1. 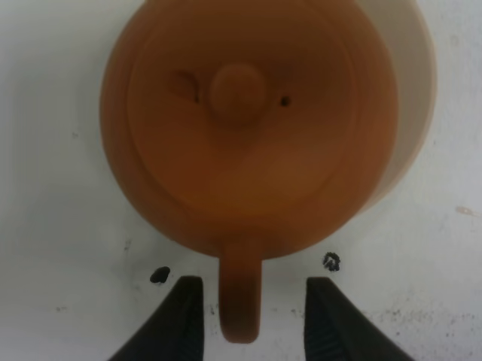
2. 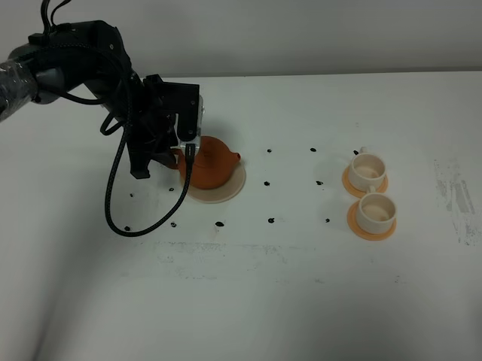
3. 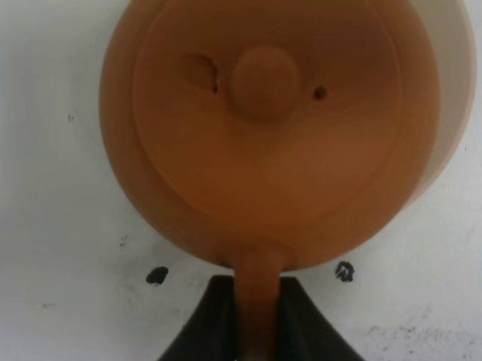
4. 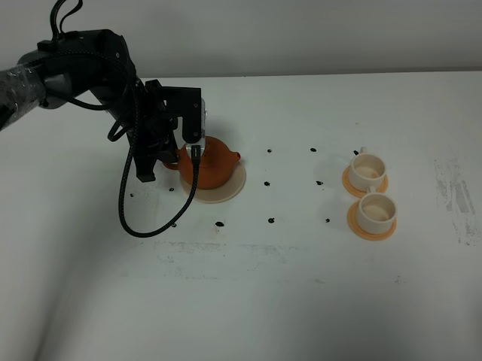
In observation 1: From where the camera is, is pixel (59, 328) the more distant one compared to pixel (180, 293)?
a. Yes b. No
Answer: a
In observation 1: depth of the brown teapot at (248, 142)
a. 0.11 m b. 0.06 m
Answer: a
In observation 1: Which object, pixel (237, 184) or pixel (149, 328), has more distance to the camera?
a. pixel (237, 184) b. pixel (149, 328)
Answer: a
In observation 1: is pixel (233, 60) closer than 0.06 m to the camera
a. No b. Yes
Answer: a
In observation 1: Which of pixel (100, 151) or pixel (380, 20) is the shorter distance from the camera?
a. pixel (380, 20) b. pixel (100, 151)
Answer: a
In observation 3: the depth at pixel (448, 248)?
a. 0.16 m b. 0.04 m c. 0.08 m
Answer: a
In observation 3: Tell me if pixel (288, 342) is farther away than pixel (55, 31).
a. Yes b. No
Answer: b
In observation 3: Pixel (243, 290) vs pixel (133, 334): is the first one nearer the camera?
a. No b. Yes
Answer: b
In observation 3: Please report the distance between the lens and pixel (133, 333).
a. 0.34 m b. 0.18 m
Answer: b
